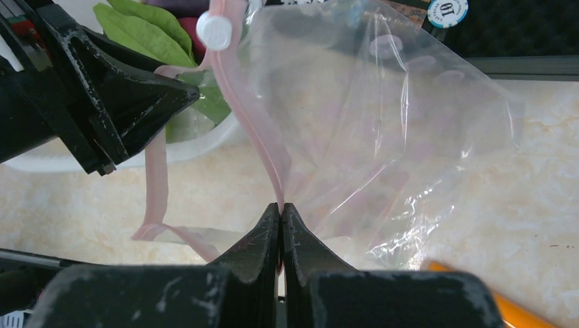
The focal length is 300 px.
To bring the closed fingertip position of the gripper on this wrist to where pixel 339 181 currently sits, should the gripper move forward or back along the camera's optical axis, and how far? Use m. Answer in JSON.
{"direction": "forward", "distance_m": 0.233}

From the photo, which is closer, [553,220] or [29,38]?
[29,38]

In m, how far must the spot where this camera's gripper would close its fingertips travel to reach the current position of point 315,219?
0.247

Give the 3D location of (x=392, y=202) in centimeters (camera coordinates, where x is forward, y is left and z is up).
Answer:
(37.5, -13.0, -4.6)

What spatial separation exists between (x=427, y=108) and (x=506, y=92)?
0.096 m

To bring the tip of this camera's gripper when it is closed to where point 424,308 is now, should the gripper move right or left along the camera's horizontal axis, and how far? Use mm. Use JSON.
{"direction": "right", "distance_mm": 18}

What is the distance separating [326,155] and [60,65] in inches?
11.62

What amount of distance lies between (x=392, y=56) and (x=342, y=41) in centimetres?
6.5

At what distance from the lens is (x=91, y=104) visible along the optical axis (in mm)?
162

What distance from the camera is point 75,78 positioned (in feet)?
0.490

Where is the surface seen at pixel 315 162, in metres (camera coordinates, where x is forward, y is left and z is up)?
(0.389, -0.033, 0.004)

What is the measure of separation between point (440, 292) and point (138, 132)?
216 millimetres

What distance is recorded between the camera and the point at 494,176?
360 millimetres

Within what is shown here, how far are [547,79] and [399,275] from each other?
338 millimetres

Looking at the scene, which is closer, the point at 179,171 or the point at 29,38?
the point at 29,38

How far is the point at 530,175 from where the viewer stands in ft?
1.156

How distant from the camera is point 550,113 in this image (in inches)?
13.82

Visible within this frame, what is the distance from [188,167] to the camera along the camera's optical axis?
0.443m

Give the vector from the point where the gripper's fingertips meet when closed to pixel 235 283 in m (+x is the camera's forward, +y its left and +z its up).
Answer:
(-0.110, 0.003, 0.005)

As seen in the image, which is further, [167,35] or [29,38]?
[167,35]

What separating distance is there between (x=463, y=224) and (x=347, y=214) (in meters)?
0.143

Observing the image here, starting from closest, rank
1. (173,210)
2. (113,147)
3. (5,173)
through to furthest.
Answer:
(113,147) → (173,210) → (5,173)

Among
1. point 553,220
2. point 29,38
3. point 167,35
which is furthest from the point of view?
point 167,35

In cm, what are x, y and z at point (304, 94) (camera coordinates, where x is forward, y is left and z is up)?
(39.4, -2.0, 9.5)

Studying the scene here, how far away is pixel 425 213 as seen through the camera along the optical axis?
37.2 centimetres

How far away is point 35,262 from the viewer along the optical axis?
483 millimetres

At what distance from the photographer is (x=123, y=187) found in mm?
464
